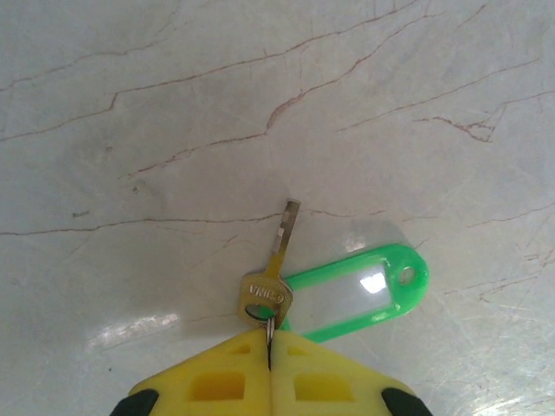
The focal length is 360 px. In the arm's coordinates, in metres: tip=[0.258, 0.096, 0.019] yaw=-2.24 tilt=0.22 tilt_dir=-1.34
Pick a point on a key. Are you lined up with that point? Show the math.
Key: pixel (277, 268)
Where the gripper would land: (264, 332)
Error right in the picture ~ 0.004 m
Error up in the picture ~ 0.020 m
Picture right, in the arm's axes = (cos(yaw), sin(yaw)) = (cos(-2.24), sin(-2.24)) = (-0.620, -0.784)
Picture up, in the arm's axes = (-sin(yaw), cos(yaw)) = (0.784, -0.620)
Move = error right * picture right + error up * picture up = 0.004 * (-0.620, -0.784) + 0.020 * (0.784, -0.620) = (0.013, -0.016) m
New position = tip + move = (0.258, 0.096) + (0.013, -0.016) = (0.271, 0.080) m
Length of the move = sqrt(0.013**2 + (-0.016)**2) = 0.021 m
Lined up (within 0.02 m)? 0.021 >= 0.02, so no
